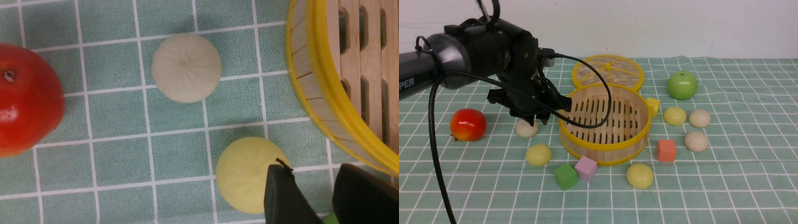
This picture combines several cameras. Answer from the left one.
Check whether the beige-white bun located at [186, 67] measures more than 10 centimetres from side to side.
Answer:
no
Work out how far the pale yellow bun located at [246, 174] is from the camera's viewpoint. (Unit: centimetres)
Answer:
about 18.7 centimetres
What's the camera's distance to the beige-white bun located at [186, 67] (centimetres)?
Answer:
about 19.0 centimetres
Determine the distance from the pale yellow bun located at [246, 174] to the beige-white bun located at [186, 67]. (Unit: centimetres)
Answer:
about 8.2 centimetres
